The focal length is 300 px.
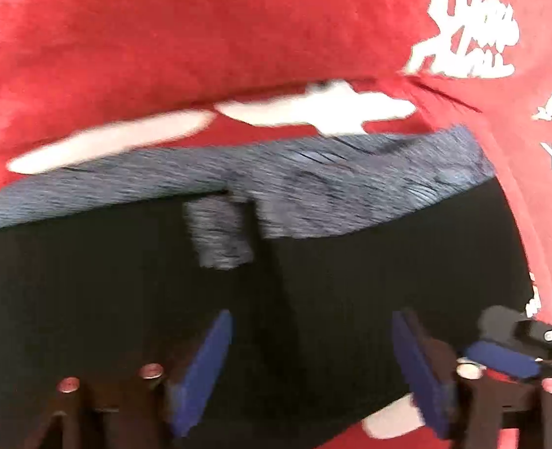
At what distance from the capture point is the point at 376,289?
22.2 centimetres

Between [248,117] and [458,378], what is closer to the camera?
[458,378]

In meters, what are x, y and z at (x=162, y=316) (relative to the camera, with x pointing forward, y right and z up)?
(0.189, -0.078, -0.061)

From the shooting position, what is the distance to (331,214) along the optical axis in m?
0.234

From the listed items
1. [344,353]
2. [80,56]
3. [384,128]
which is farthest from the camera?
[384,128]

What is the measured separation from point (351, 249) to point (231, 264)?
91 millimetres

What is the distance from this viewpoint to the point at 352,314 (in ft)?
0.696

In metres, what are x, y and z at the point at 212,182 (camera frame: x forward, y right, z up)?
(0.225, -0.049, 0.031)

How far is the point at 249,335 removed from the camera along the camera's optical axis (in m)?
0.196

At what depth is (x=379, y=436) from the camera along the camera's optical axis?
18.7cm

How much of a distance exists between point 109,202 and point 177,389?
0.581 ft

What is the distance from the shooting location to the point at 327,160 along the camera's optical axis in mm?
253

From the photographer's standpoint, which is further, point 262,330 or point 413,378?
point 262,330

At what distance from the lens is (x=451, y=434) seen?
2.17 inches

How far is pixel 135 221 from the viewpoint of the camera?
20.3cm

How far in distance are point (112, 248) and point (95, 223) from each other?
2.5cm

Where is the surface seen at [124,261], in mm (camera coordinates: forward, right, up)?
(192, -106, -25)

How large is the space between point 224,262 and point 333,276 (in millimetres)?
80

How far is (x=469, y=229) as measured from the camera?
0.263 meters

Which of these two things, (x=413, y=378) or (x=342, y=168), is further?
(x=342, y=168)

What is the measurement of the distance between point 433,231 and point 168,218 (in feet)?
0.738

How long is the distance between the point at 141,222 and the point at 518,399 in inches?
9.05

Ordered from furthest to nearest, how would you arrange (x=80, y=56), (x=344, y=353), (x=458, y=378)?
(x=344, y=353) > (x=80, y=56) > (x=458, y=378)
